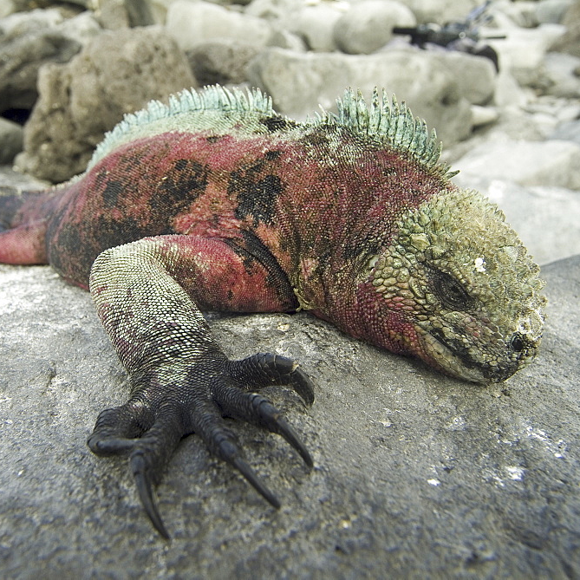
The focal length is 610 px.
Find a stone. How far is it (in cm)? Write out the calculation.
Pixel: (365, 75)
Edges: (249, 70), (490, 87)
Size in the image = sqrt((490 - 249)^2 + (87 - 70)^2) = 242 px
True size: about 47.7 cm
Depth = focal length * true size / size in the image = 610 * 47.7 / 242 = 120.2 cm
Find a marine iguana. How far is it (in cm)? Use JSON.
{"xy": [263, 256], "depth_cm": 40.3}
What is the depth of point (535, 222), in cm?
73.7
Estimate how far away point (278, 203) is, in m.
0.401
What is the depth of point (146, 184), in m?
0.453
